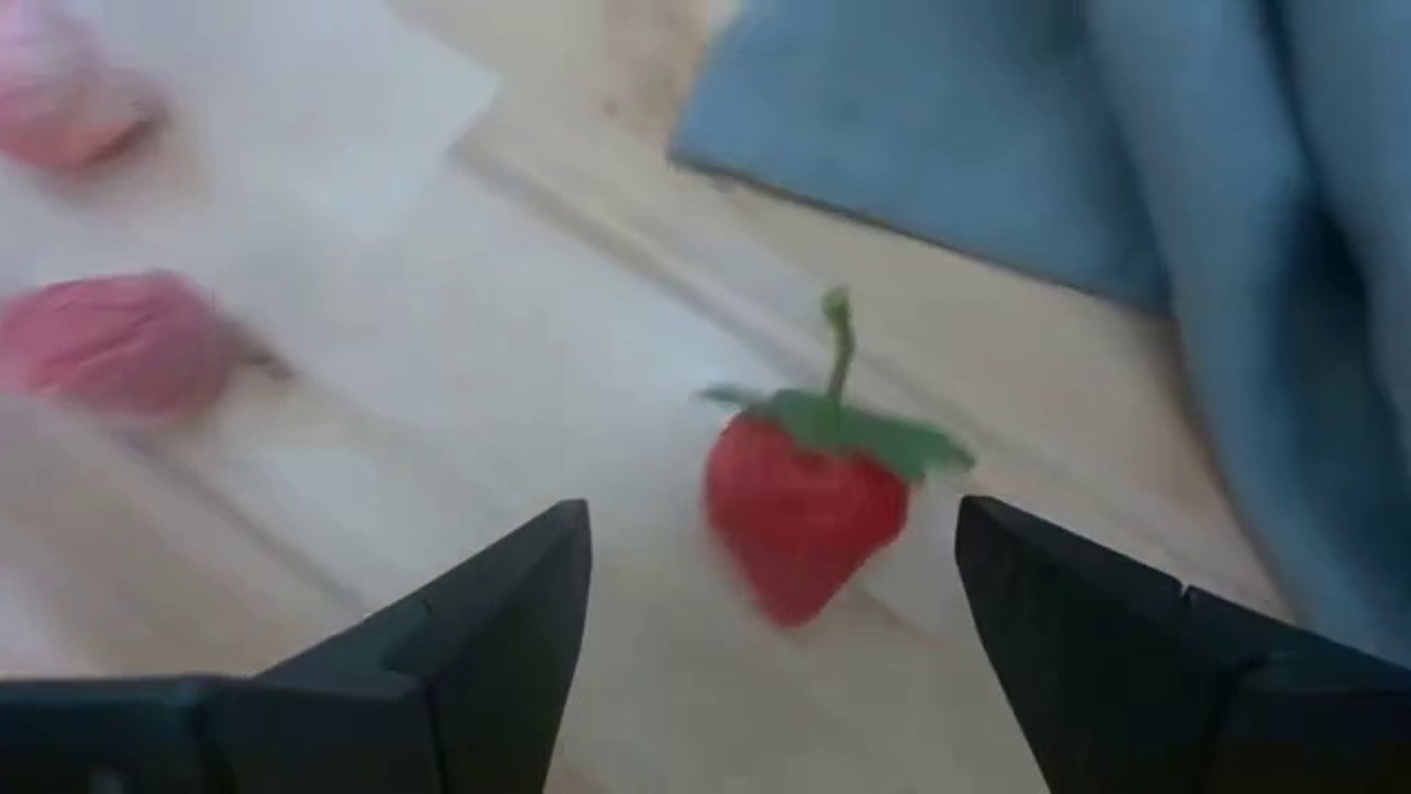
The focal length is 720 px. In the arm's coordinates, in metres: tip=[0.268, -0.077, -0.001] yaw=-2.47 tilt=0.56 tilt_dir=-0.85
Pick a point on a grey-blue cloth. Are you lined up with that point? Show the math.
Grey-blue cloth: pixel (1149, 146)
Where the gripper would land: (776, 526)
Gap right in the picture ≈ 0.063 m
Gap up in the picture ≈ 0.061 m
Picture right, in the arm's axes = (cos(yaw), sin(yaw)) = (cos(-2.47), sin(-2.47)) = (-0.783, -0.622)
Picture up, in the arm's axes = (-sin(yaw), cos(yaw)) = (0.622, -0.783)
Move = gap right × picture right + gap up × picture up = 0.063 × (-0.783, -0.622) + 0.061 × (0.622, -0.783) = (-0.011, -0.087) m
New position = tip + move = (0.268, -0.077) + (-0.011, -0.087) = (0.257, -0.164) m
Length of the move = √((-0.011)² + (-0.087)²) = 0.088 m
Lined up (within 0.02 m)? 0.088 ≥ 0.02, so no
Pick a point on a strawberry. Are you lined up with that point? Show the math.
Strawberry: pixel (816, 464)
Where the gripper would land: (776, 526)
Gap right in the picture ≈ 0.007 m
Gap up in the picture ≈ 0.010 m
Picture right, in the arm's axes = (cos(yaw), sin(yaw)) = (cos(-2.47), sin(-2.47)) = (-0.783, -0.622)
Picture up, in the arm's axes = (-sin(yaw), cos(yaw)) = (0.622, -0.783)
Move = gap right × picture right + gap up × picture up = 0.007 × (-0.783, -0.622) + 0.010 × (0.622, -0.783) = (0.001, -0.012) m
New position = tip + move = (0.268, -0.077) + (0.001, -0.012) = (0.269, -0.089) m
Length of the move = √(0.001² + (-0.012)²) = 0.012 m
Lined up (within 0.02 m)? 0.012 < 0.02, so yes
